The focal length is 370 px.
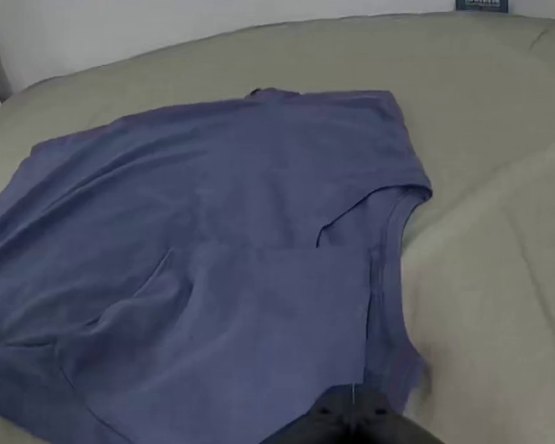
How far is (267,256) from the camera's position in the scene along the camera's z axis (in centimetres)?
27.9

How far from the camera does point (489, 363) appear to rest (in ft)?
0.62

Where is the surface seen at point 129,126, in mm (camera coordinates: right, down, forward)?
(-222, -138, 512)

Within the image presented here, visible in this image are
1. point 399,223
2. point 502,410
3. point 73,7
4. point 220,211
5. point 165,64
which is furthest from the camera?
point 73,7

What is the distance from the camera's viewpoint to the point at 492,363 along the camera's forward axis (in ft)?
0.61

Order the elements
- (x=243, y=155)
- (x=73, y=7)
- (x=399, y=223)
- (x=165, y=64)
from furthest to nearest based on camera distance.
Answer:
(x=73, y=7) → (x=165, y=64) → (x=243, y=155) → (x=399, y=223)

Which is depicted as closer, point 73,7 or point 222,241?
point 222,241

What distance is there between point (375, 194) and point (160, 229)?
0.20 m

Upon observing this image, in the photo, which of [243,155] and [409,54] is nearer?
[243,155]

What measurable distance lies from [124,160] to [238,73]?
12.71 inches

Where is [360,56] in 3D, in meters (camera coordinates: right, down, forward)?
(0.141, -0.307, 0.620)

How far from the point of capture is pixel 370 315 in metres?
0.22

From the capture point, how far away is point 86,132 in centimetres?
56.3

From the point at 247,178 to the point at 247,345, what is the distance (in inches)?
7.17

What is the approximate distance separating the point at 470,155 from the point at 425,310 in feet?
0.63

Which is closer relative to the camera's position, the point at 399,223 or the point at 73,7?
the point at 399,223

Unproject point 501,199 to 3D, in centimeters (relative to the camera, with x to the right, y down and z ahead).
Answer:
(19.4, -2.1, 27.9)

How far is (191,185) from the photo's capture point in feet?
1.24

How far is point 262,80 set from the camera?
23.59 inches

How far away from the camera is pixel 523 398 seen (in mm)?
165

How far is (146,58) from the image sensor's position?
103.2 cm

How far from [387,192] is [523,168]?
14.5 cm

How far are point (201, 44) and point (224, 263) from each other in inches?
36.64
